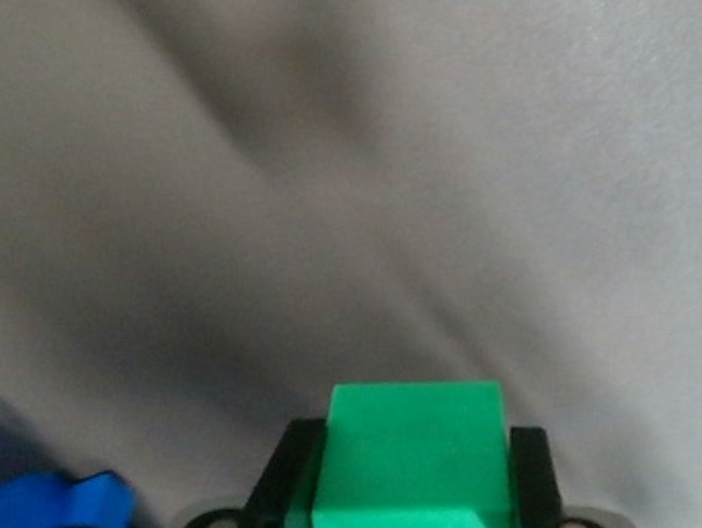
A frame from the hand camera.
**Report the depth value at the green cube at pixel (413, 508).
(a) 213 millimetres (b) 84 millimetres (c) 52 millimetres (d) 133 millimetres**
d

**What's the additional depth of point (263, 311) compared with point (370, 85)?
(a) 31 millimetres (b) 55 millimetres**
b

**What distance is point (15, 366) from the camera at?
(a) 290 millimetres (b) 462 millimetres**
a

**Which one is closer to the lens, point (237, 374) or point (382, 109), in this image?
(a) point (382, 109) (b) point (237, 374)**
a

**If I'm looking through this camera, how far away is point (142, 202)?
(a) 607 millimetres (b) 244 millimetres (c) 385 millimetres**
b

